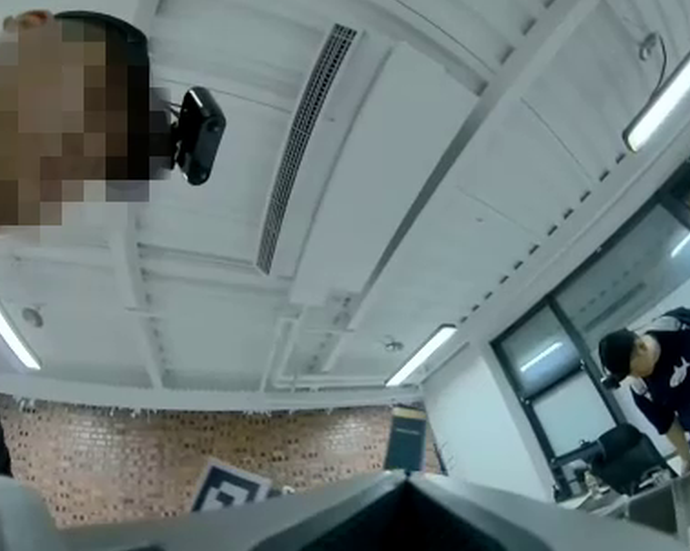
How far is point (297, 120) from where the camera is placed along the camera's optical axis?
52.73 inches

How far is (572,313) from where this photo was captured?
242.2cm

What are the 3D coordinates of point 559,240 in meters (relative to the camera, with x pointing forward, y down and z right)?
(2.405, -0.476, 2.240)

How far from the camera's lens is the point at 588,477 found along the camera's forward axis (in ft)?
3.119

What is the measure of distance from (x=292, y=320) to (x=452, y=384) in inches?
91.60

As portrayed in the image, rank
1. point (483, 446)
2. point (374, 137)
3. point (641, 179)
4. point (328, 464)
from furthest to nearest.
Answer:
point (328, 464)
point (483, 446)
point (641, 179)
point (374, 137)

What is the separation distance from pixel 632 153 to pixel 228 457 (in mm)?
5563

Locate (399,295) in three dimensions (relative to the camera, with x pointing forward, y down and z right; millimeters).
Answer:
(2779, 197, 552)

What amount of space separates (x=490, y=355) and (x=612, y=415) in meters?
1.630

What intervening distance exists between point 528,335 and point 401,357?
176.1 centimetres

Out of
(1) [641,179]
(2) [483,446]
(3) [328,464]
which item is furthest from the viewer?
(3) [328,464]

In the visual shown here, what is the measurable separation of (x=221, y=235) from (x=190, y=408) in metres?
2.338

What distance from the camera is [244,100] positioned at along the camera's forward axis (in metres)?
1.494

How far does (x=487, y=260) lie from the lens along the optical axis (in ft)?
8.711

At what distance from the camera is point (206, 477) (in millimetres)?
195

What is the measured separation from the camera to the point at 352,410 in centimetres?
367.7

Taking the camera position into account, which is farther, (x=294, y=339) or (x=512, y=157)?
(x=294, y=339)

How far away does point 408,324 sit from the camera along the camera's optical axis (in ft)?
10.342

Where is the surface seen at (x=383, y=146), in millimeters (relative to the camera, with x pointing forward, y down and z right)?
(1404, -674, 175)

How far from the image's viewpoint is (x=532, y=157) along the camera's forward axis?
1881 mm

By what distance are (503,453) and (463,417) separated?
728mm

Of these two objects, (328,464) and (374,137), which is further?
(328,464)

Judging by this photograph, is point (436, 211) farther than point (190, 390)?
No
